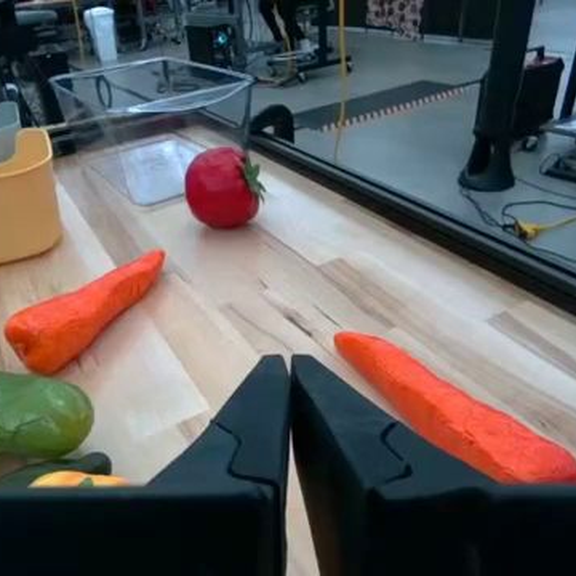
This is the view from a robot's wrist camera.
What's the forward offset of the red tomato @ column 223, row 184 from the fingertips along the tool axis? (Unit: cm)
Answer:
33.9 cm
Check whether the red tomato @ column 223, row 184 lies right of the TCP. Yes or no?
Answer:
No
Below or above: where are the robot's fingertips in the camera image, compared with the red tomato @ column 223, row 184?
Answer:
Below
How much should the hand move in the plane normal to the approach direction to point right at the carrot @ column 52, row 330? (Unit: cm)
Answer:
Left 12.1 cm, down 7.1 cm
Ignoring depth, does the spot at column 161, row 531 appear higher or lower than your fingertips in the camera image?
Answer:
Lower
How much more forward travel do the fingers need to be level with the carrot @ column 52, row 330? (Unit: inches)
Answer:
7.0 in
